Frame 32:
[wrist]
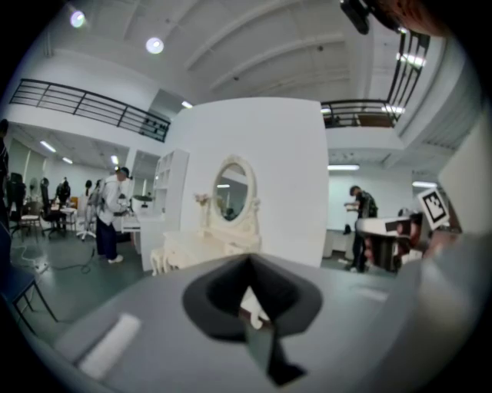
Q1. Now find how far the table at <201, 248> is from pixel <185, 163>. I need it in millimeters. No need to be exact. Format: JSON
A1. {"answer_mm": 1490}

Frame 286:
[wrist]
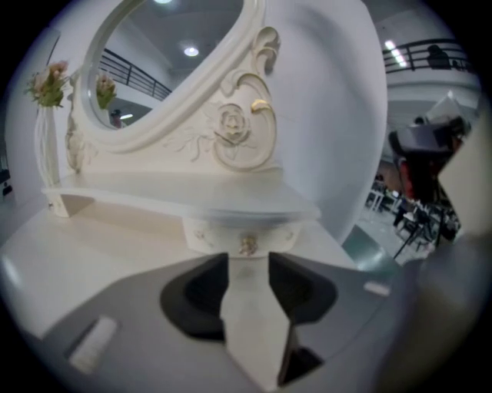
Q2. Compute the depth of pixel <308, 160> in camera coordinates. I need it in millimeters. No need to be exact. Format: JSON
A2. {"answer_mm": 269}

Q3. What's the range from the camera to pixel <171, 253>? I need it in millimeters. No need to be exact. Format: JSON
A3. {"answer_mm": 150}

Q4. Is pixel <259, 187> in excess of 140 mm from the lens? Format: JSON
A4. {"answer": true}

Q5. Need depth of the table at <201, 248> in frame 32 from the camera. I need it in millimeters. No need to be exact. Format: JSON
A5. {"answer_mm": 798}

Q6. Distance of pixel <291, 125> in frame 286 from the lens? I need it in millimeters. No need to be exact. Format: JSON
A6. {"answer_mm": 229}

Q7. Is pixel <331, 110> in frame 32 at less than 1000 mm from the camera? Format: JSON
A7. {"answer": false}

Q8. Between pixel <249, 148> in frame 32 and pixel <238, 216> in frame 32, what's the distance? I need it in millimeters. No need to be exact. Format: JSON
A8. {"answer_mm": 651}

